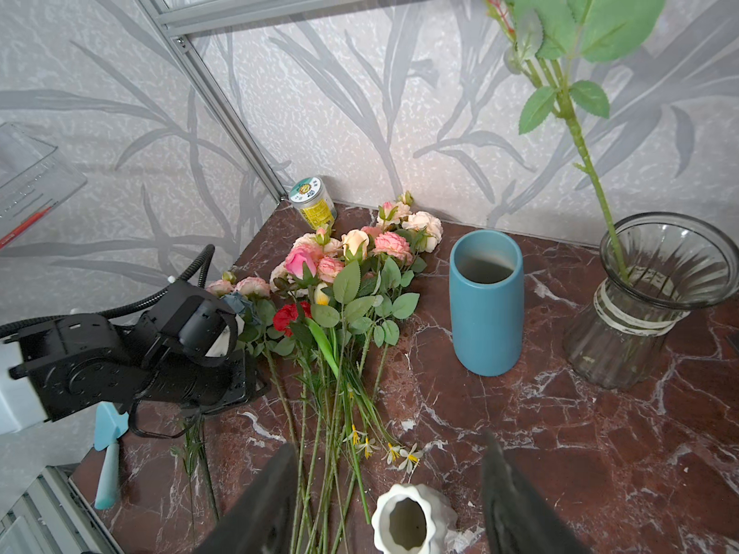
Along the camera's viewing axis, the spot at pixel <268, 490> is 8 centimeters out.
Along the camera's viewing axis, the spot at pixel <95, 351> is 30 centimeters out.
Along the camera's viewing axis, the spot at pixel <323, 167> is 75 centimeters out.
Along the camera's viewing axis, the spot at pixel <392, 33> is 44 centimeters out.
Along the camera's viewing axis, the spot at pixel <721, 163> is 36 centimeters out.
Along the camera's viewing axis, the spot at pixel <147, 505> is 52 centimeters out.
